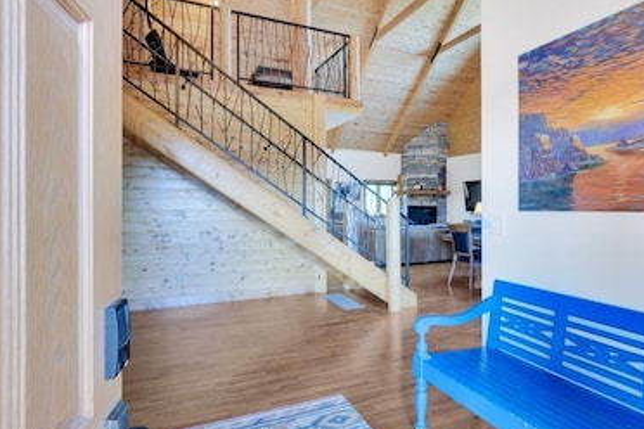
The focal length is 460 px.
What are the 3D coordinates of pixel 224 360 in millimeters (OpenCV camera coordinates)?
(-729, 1110, 3903)

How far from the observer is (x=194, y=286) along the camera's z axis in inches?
227

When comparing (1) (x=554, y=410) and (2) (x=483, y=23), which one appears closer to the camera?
(1) (x=554, y=410)

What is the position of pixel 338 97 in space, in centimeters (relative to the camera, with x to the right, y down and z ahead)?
(25, -159, 610)

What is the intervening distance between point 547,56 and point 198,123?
4167 mm

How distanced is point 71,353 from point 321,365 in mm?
3128

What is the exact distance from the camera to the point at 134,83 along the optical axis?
4.95 m

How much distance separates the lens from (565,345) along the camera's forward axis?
2.19m

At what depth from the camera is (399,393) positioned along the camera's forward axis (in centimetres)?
313

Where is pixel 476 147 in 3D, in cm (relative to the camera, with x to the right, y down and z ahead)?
(376, -163, 1067)

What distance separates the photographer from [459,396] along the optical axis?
2240mm

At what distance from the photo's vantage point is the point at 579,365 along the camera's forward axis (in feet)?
6.95

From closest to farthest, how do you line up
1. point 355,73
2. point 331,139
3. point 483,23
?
1. point 483,23
2. point 355,73
3. point 331,139

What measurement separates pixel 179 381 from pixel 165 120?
2435 millimetres

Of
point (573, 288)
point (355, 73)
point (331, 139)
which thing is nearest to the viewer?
point (573, 288)

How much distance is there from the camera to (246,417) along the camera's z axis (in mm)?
2944

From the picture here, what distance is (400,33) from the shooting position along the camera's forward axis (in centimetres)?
882

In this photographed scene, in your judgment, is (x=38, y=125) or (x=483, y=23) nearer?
(x=38, y=125)

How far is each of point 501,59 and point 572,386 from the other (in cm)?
176

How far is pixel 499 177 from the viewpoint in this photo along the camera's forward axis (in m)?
2.66

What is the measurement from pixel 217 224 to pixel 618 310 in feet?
15.2

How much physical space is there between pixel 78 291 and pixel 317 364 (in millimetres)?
3169

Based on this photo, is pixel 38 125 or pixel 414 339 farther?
pixel 414 339
